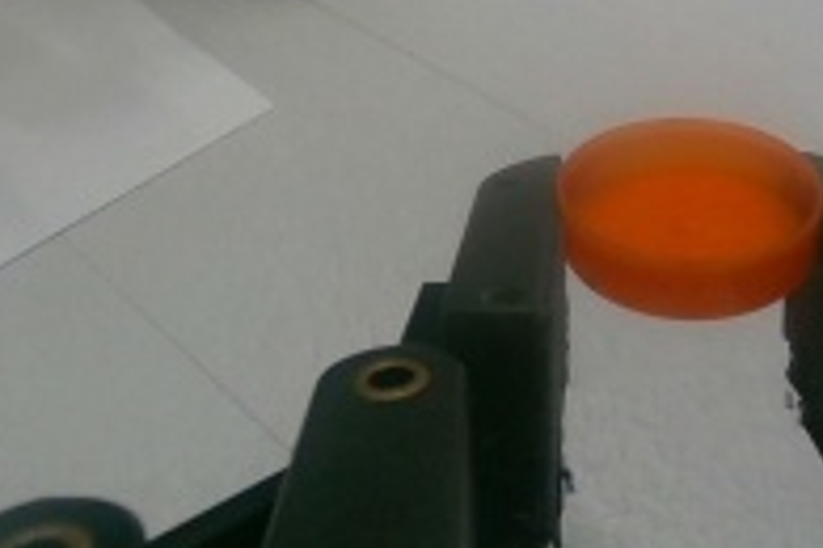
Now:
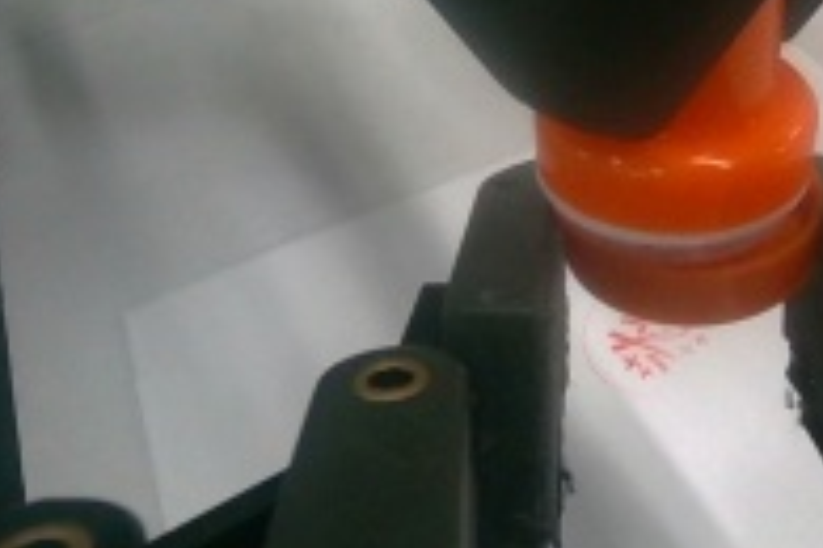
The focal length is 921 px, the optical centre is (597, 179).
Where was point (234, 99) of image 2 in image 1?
out of view
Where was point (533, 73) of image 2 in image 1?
on the gripper
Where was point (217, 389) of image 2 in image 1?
out of view
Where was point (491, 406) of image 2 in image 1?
on the gripper
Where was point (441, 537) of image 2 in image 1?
on the gripper
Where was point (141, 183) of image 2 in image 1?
out of view
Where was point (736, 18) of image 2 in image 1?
on the gripper
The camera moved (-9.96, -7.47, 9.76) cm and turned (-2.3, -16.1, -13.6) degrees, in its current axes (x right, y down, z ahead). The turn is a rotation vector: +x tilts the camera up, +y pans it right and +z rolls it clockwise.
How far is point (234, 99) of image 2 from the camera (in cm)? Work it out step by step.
In image 1: out of view, so can't triangulate
Estimated depth ≈ 20.8 cm
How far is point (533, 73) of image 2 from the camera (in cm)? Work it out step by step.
In image 1: it moves with the camera, so can't triangulate
Estimated depth ≈ 6.8 cm
